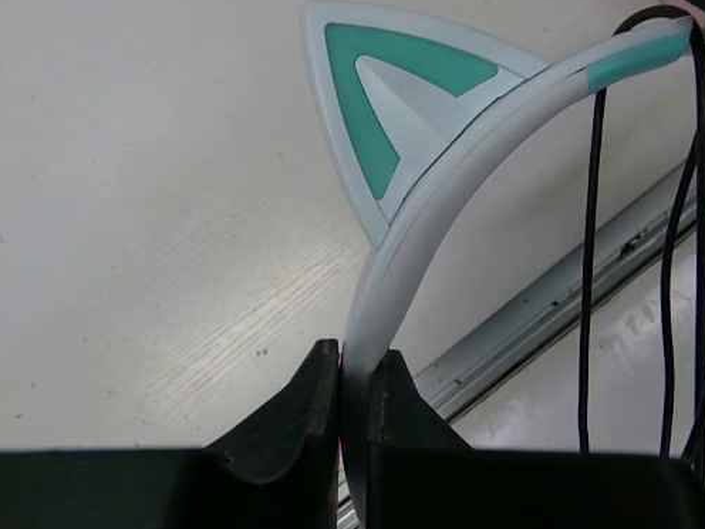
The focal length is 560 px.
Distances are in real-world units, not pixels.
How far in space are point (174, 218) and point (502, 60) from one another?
0.340 m

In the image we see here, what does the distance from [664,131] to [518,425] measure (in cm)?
23.7

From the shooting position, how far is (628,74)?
11.3cm

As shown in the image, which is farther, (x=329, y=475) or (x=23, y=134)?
(x=23, y=134)

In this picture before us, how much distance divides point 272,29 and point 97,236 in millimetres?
197

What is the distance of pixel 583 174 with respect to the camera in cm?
39.7

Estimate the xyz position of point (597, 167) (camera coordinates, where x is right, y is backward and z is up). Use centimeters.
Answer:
(17.5, -39.2, 7.0)

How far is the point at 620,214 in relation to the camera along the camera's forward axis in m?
0.396

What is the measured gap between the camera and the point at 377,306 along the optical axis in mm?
122

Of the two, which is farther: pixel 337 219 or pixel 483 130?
pixel 337 219

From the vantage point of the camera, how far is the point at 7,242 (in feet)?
1.387

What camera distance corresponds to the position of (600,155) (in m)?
0.395

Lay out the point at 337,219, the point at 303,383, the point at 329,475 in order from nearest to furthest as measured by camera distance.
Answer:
the point at 329,475 < the point at 303,383 < the point at 337,219

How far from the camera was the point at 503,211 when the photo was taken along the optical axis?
0.400 meters

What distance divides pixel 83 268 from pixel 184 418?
13.3 cm

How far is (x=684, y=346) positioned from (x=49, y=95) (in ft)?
1.626

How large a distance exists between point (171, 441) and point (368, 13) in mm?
374

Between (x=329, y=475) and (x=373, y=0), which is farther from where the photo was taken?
(x=373, y=0)

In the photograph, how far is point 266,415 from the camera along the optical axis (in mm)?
95

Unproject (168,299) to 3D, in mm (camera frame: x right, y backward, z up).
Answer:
(-134, -415, -26)

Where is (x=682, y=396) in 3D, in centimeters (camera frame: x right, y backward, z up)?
(23.8, -38.2, -9.4)

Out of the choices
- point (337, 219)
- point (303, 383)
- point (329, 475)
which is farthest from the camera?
point (337, 219)

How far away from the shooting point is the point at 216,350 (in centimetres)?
41.2
